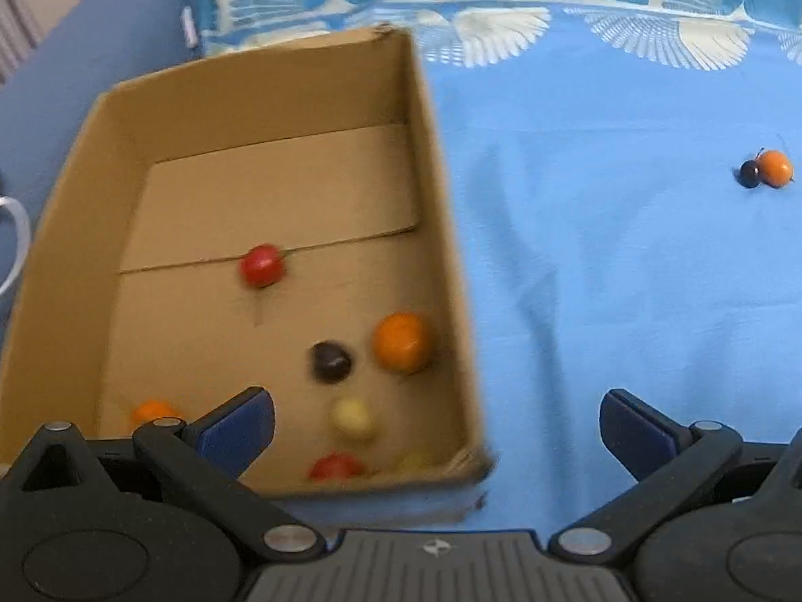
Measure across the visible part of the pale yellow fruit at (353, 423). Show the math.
True size ≈ 3.1 cm
Opposite edges: (340, 398), (364, 443)
Size in pixels = √((364 - 340)² + (443 - 398)²) = 51 px
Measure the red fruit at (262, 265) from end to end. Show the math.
True size ≈ 3.2 cm
Opposite edges: (253, 247), (272, 285)
Size in pixels = √((272 - 253)² + (285 - 247)²) = 42 px
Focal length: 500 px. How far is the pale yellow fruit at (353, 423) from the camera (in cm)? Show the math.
Depth = focal length × true size / size in pixels = 500 × 3.1 / 51 = 30.4 cm
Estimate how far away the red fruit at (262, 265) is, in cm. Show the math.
Depth = focal length × true size / size in pixels = 500 × 3.2 / 42 = 38.1 cm
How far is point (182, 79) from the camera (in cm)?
37.6
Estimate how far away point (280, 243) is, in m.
0.389
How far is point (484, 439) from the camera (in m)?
0.198
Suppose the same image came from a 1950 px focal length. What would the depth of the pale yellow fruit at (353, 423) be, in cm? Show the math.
Depth = focal length × true size / size in pixels = 1950 × 3.1 / 51 = 118.5 cm
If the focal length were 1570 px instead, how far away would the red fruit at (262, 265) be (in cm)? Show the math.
Depth = focal length × true size / size in pixels = 1570 × 3.2 / 42 = 119.6 cm
